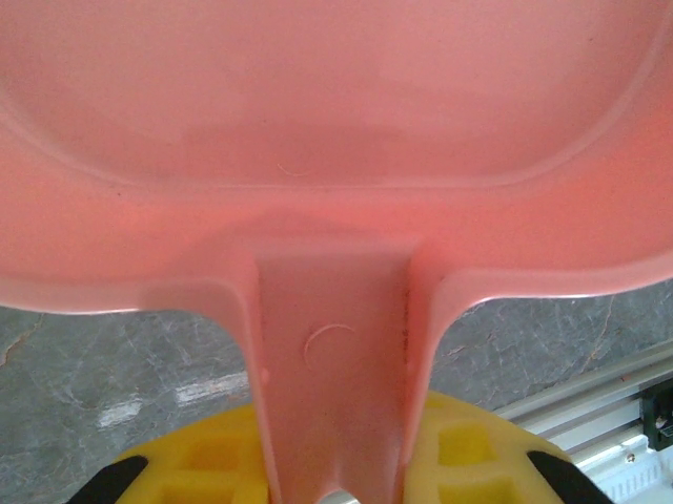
measured depth of point (342, 20)	72 millimetres
point (456, 326) camera distance	342 millimetres
point (146, 154) z-depth	79 millimetres
direct distance point (628, 141)–point (488, 238)	34 millimetres
